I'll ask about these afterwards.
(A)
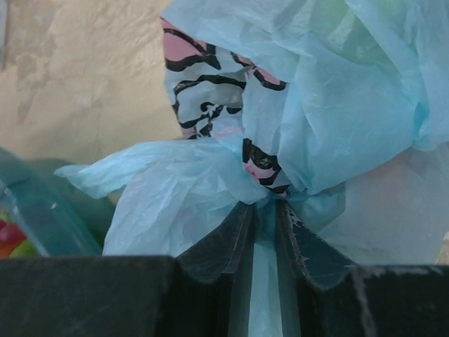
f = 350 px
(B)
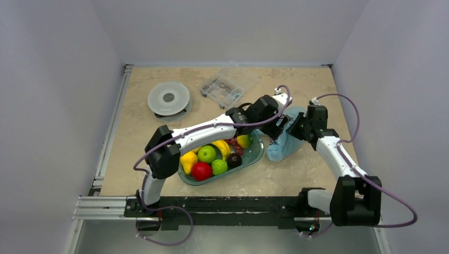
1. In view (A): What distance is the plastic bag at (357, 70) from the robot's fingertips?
2.7 inches
